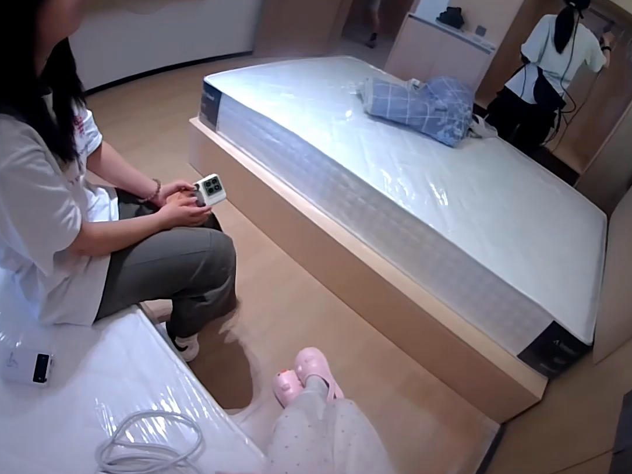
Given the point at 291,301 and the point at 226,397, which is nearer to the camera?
the point at 226,397

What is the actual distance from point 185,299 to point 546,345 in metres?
1.052

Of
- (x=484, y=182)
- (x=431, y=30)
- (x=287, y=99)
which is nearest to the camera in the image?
(x=484, y=182)

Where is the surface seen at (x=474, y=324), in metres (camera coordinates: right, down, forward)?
(0.510, 0.284, 1.054)

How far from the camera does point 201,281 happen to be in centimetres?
79.0

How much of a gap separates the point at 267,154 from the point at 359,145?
0.395m

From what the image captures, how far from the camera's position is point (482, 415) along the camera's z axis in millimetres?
1107

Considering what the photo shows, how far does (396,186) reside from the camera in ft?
3.822

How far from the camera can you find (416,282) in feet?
3.795

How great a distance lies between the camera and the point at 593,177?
1.653 meters

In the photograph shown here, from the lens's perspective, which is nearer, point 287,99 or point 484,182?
point 484,182

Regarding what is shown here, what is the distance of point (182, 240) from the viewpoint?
0.743 meters

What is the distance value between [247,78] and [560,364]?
178.5cm

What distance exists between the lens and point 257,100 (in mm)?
1502

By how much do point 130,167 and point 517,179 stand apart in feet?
4.845

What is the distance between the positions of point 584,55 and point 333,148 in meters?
1.641

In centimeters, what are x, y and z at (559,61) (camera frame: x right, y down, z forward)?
(125.9, -103.3, 146.6)

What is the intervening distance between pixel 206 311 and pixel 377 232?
2.112 ft

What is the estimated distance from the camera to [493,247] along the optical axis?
1031 millimetres

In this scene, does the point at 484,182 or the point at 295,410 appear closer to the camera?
the point at 295,410

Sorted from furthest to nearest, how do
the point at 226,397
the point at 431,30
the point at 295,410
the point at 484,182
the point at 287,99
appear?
the point at 431,30, the point at 287,99, the point at 484,182, the point at 226,397, the point at 295,410

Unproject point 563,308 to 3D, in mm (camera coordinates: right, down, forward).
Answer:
(756, 212, 896)

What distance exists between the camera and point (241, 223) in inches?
65.07
